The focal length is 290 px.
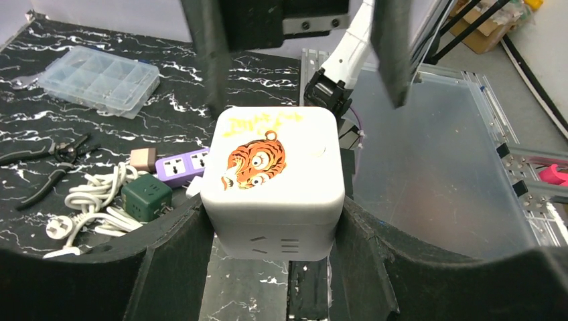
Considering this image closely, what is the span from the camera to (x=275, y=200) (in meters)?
0.11

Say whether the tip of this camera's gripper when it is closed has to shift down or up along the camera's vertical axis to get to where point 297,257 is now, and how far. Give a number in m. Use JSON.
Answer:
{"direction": "down", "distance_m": 0.028}

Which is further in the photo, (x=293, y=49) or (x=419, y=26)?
(x=293, y=49)

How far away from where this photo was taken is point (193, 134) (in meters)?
0.61

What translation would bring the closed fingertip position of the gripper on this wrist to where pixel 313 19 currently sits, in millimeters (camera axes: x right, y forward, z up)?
(25, 41, 113)

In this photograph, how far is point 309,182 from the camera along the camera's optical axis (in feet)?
0.35

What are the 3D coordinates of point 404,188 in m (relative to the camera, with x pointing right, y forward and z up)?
(0.266, 0.609, -0.054)

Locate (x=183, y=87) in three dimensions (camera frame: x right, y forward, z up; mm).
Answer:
(-226, 683, 178)

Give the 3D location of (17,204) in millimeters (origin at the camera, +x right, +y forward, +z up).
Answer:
(-431, 472, -68)

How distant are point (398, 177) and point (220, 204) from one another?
0.59 m

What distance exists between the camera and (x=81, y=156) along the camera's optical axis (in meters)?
0.54

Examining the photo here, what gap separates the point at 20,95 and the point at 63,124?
0.13 m

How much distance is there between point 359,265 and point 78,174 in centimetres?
57.8

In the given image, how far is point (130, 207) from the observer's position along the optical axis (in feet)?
1.50

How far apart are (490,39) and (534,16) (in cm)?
32.8

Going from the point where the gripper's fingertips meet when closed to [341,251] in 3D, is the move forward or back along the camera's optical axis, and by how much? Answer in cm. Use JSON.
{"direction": "back", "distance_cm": 2.3}

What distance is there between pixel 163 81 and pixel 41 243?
41.1 centimetres

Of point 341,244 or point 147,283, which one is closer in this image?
point 147,283

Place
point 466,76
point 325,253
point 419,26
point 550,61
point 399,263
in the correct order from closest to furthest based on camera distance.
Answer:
point 399,263 < point 325,253 < point 419,26 < point 466,76 < point 550,61

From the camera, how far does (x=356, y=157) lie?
2.088 feet

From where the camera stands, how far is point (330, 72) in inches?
20.87

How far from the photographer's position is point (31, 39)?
70.4cm

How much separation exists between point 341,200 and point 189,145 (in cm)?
53.0

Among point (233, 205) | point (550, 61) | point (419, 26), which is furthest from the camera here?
point (550, 61)

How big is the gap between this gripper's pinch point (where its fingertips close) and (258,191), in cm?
4.3

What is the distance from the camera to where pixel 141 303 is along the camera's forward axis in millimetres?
67

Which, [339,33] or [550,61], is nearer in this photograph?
[339,33]
